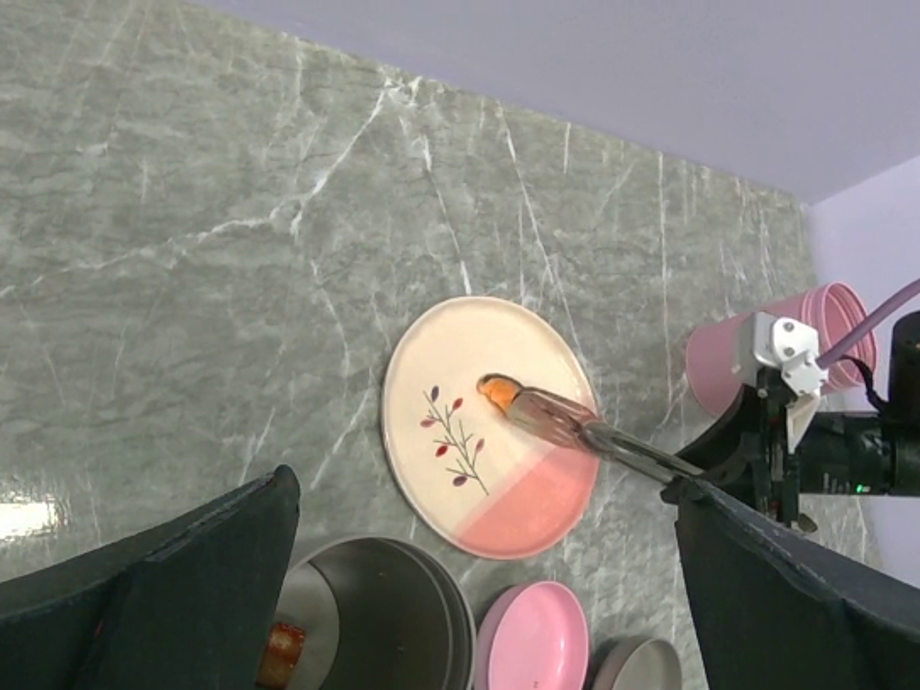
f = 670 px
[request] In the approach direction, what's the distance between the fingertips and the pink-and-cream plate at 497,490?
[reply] 19.8cm
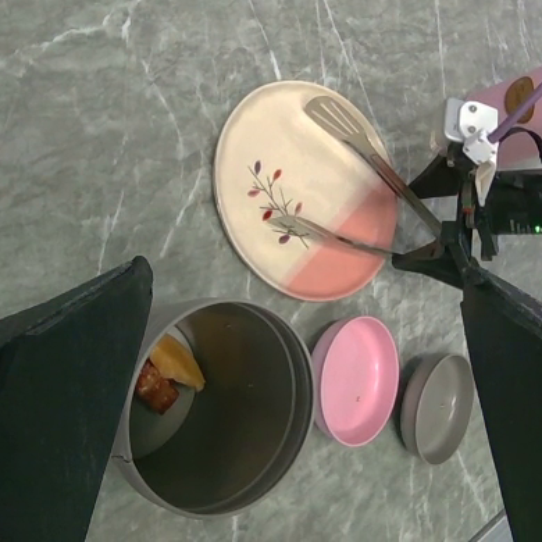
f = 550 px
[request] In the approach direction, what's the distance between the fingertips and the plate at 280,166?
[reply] 26.7cm
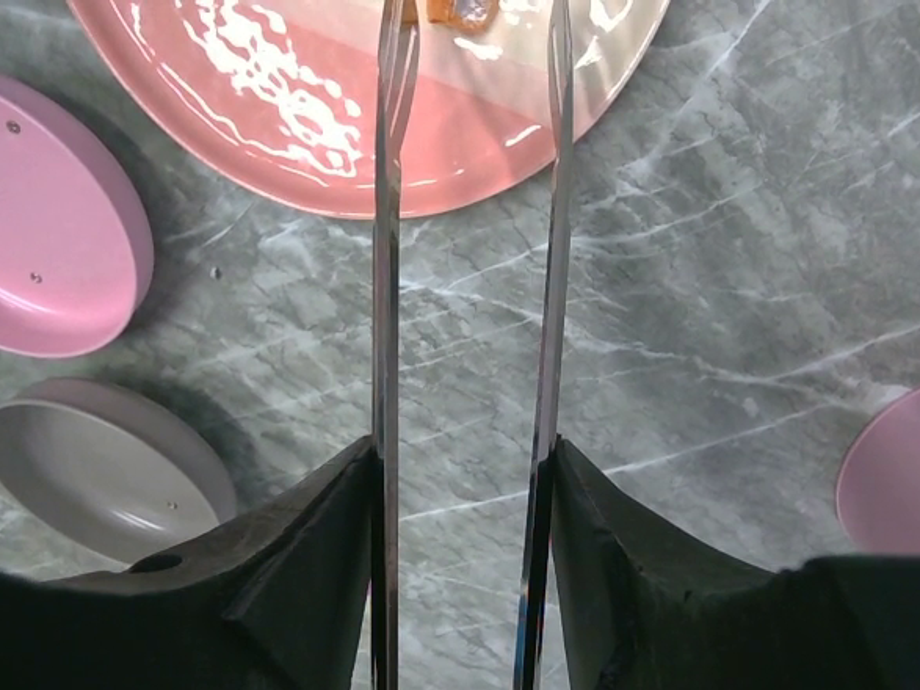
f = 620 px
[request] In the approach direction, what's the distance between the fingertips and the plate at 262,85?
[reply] 13.5cm
